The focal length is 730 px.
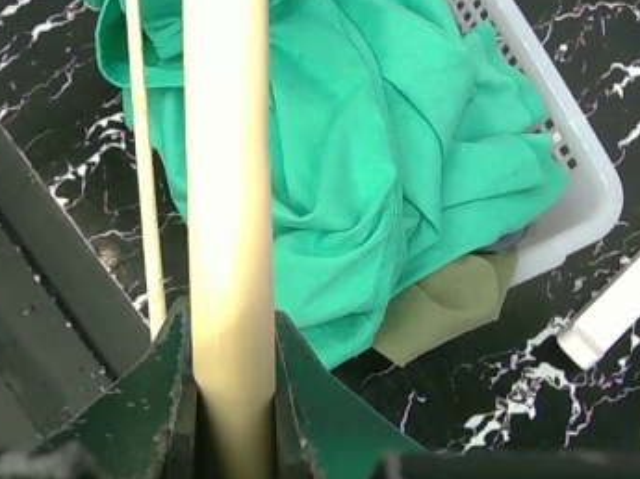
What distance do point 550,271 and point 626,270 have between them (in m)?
0.054

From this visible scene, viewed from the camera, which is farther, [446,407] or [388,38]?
[446,407]

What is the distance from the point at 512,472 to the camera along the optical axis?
34 millimetres

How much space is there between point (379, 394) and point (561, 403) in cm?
13.2

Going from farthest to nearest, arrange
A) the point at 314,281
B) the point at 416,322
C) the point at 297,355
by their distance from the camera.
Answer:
the point at 416,322
the point at 314,281
the point at 297,355

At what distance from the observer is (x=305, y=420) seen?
85 millimetres

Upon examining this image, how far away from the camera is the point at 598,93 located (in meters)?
0.631

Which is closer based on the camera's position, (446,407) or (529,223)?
(529,223)

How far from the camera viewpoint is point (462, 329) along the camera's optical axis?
41.4 centimetres

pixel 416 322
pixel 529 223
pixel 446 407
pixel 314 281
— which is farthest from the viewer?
pixel 446 407

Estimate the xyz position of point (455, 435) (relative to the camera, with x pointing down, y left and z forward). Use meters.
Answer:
(0.138, -0.094, 0.526)

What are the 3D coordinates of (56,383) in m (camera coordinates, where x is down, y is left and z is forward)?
(0.101, 0.186, 0.498)

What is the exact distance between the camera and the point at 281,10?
411 mm

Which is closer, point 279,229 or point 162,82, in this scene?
point 279,229

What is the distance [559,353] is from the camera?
0.554 meters

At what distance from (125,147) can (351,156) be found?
0.823 ft

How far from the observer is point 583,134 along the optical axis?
49.1cm

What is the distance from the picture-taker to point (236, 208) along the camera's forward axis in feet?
0.307

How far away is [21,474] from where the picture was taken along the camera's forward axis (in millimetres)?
34

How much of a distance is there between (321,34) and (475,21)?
181 mm

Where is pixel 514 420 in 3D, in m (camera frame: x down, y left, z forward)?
(0.128, -0.137, 0.534)

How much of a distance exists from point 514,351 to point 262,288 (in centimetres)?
48.4

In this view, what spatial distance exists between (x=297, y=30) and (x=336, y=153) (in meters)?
0.081
